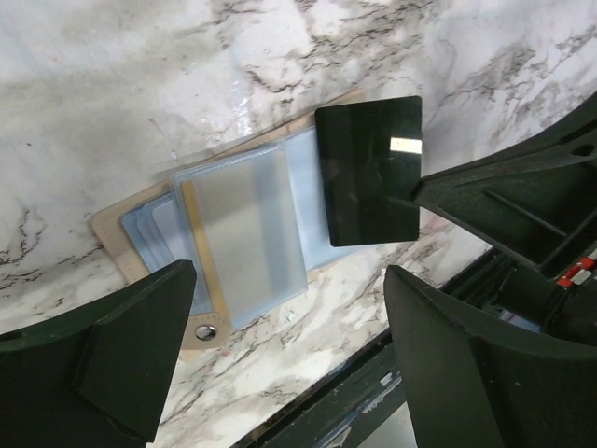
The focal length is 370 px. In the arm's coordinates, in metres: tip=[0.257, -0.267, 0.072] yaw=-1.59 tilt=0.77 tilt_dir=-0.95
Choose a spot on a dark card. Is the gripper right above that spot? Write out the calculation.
Dark card: at (369, 145)
Spot straight below the gripper: (231, 235)
Offset right in the picture ≈ 0.074 m
Offset up in the picture ≈ 0.038 m
Picture right, in the arm's axes = (cos(yaw), sin(yaw)) = (cos(-1.59), sin(-1.59)) = (-0.019, -1.000)
Picture up, in the arm's axes = (-sin(yaw), cos(yaw)) = (1.000, -0.019)
Move = offset right × picture right + offset up × picture up = 0.074 × (-0.019, -1.000) + 0.038 × (1.000, -0.019) = (0.037, -0.075) m
New position = tip + move = (0.257, -0.267) + (0.037, -0.075) = (0.294, -0.342) m
Distance to move = √(0.037² + (-0.075)²) = 0.084 m
Lined up (within 0.02 m)? 0.084 ≥ 0.02, so no
